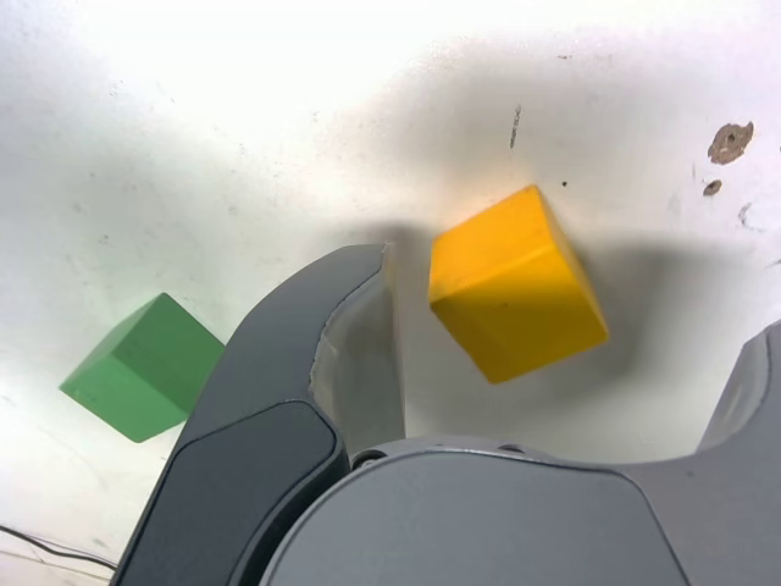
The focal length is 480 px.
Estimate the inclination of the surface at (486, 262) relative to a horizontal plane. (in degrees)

87 deg

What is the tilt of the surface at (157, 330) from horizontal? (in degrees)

88 deg

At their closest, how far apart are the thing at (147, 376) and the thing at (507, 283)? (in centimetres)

10.9 centimeters

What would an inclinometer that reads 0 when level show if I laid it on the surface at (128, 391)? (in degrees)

2 deg

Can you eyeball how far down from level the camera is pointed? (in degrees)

54 deg

